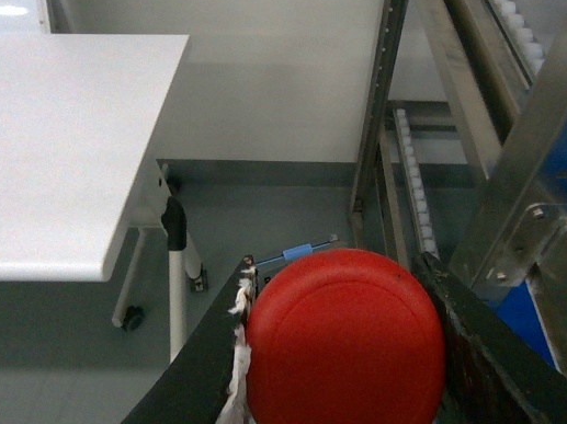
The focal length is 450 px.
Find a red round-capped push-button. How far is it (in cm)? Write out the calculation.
Location: (344, 335)
Endpoints: (247, 336), (442, 336)
Apparent size = 442 − 247 = 195 px
Real size ≈ 3.5 cm
Distance from the camera = focal length × real size ÷ apparent size = 450 × 3.5 ÷ 195 = 8.1 cm
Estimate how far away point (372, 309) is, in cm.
7.8
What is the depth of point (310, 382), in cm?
7.6
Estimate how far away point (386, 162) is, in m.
1.098
